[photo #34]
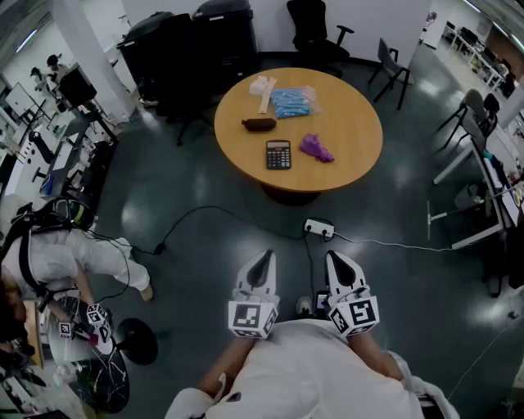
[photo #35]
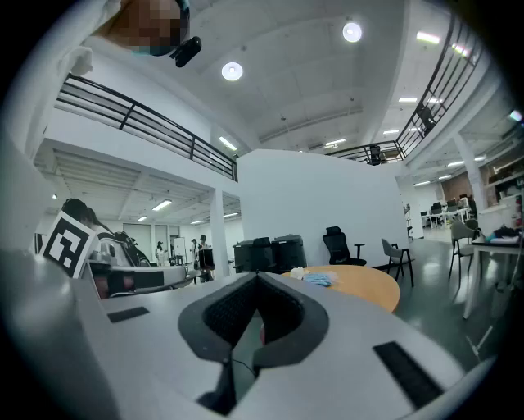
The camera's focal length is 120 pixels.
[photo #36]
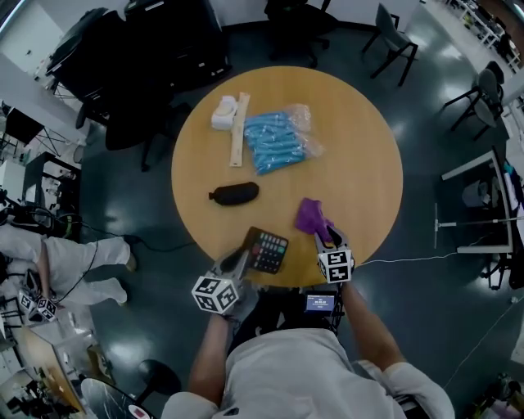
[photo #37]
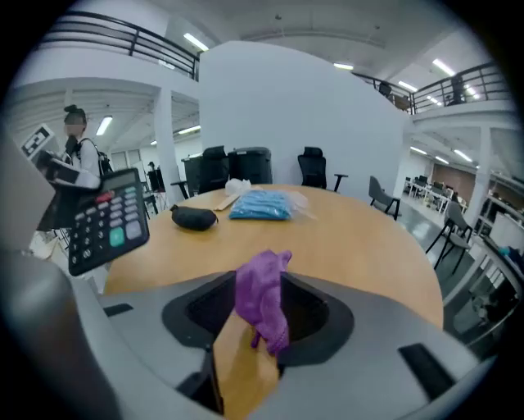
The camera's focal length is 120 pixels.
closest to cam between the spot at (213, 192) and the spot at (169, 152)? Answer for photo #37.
spot at (213, 192)

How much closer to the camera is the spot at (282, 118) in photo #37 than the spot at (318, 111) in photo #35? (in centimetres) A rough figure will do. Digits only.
252

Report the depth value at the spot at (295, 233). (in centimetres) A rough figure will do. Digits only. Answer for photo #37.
32

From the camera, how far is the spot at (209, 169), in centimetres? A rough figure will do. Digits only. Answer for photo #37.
156

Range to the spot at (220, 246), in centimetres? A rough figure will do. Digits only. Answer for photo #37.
27

